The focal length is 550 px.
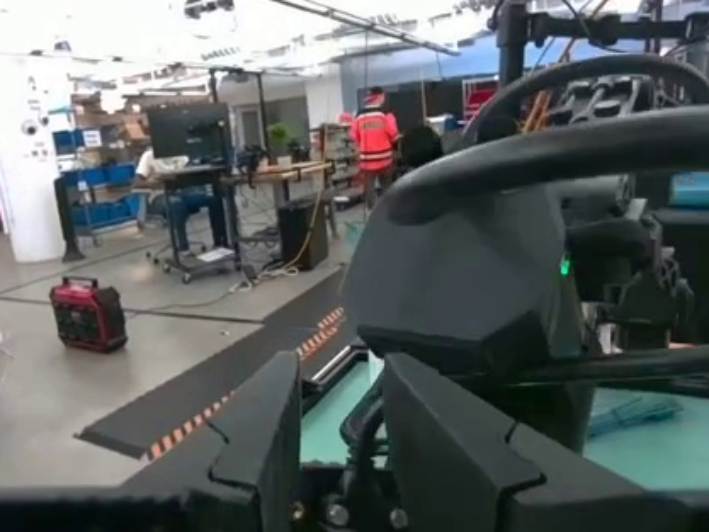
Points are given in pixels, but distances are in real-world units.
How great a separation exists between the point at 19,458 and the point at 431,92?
4.743 m

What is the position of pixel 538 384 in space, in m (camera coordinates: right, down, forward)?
(0.053, 0.035, 0.167)

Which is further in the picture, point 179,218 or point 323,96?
point 323,96

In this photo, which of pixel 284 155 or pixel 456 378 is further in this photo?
pixel 284 155

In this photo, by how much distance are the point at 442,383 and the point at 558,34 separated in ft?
3.804

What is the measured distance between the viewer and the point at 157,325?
3.391m

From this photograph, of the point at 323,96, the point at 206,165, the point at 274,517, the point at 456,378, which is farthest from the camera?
the point at 323,96

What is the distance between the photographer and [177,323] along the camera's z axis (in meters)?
3.396

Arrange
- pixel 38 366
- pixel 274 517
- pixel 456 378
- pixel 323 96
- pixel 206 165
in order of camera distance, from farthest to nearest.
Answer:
pixel 323 96
pixel 206 165
pixel 38 366
pixel 456 378
pixel 274 517

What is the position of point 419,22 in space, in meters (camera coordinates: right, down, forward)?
(0.630, -2.436, 5.662)

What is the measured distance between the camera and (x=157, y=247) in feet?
16.788

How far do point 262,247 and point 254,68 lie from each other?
1.930 meters

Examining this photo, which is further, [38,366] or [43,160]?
[43,160]

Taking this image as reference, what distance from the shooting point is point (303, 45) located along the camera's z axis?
5522 mm

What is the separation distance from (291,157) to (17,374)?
9.876 feet

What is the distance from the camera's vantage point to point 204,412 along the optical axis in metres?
2.301

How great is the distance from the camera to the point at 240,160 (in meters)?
4.592

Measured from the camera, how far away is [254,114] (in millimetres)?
5605

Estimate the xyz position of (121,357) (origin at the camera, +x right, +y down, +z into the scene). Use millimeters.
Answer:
(-1303, 513, 2945)

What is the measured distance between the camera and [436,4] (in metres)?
5.499

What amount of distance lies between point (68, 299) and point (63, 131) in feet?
9.392

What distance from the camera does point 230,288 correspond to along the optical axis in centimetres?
405.9

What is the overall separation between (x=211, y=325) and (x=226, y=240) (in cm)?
145.5
